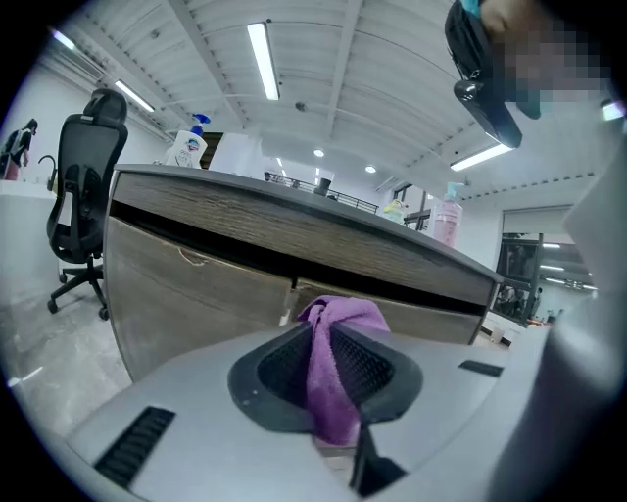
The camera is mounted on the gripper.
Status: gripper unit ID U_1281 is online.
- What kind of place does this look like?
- It looks like a bright indoor room with a white ceiling, such as an office or workshop.
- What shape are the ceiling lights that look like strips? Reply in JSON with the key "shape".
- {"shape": "long rectangle"}
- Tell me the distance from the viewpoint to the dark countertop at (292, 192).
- 5.5 inches.
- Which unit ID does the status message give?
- U_1281
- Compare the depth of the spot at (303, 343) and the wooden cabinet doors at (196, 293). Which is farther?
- The wooden cabinet doors at (196, 293).
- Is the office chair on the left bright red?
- No, the office chair on the left is black.
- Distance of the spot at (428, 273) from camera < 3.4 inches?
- No.
